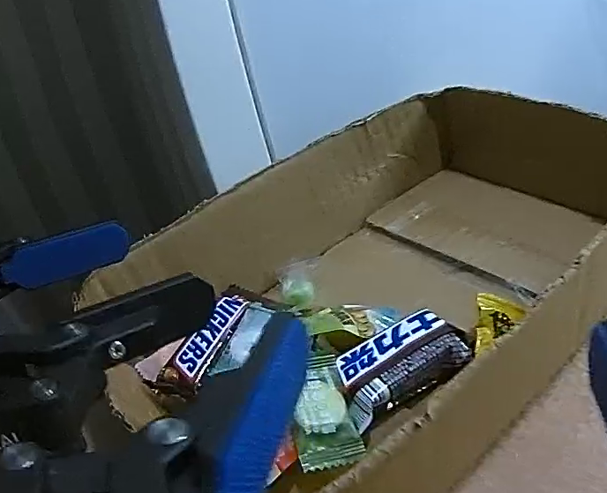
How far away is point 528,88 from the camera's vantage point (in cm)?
42.8

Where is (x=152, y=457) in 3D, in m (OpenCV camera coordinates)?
(-0.025, 0.032, 0.078)

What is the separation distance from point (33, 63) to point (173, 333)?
26.5 centimetres

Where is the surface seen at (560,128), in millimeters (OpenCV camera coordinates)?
(141, -65, 271)

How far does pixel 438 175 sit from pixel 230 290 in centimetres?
16.1

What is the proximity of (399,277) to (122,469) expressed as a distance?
0.740 feet

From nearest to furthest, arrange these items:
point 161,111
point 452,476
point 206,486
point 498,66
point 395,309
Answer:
point 206,486
point 452,476
point 395,309
point 161,111
point 498,66

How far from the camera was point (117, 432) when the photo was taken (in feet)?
0.817

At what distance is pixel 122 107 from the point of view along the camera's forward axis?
14.38 inches

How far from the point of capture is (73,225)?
0.389 m

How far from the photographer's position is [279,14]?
0.908 ft

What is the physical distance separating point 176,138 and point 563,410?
251mm

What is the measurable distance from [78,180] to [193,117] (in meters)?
0.159

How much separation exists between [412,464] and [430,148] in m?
0.245

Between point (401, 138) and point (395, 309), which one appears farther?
point (401, 138)

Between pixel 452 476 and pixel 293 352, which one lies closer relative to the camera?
pixel 293 352

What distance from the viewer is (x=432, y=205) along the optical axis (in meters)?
0.327

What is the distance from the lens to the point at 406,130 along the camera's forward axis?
336mm

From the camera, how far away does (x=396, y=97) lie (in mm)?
348

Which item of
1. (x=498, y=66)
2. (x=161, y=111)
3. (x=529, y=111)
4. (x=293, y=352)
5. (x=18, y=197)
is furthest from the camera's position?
(x=498, y=66)

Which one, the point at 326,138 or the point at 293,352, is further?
the point at 326,138

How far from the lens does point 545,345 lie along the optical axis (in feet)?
0.590

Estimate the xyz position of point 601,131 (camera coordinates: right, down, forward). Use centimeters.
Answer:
(15.4, -5.9, 24.8)
